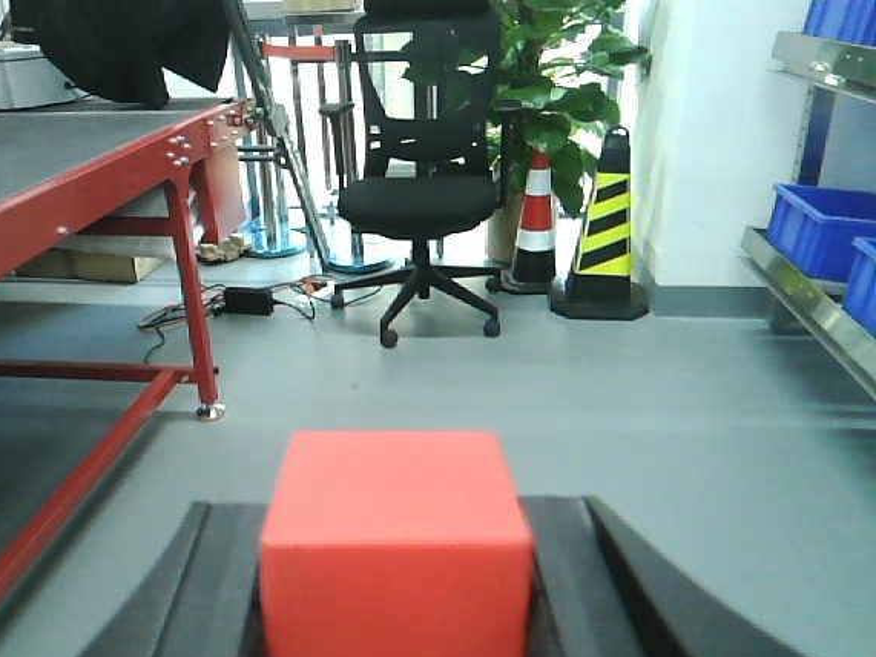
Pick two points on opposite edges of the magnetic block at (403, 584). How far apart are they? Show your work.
Real size ≈ 3.1 cm
Endpoints: (261, 584), (530, 584)
Size in pixels = 530 - 261 = 269 px
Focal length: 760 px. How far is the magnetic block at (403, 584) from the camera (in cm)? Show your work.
Depth = focal length · real size / size in pixels = 760 · 3.1 / 269 = 8.8 cm
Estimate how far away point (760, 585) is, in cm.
142.8
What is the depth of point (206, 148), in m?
1.971
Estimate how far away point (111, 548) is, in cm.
163.0
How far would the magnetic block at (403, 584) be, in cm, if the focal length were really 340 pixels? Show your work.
Depth = focal length · real size / size in pixels = 340 · 3.1 / 269 = 3.9 cm
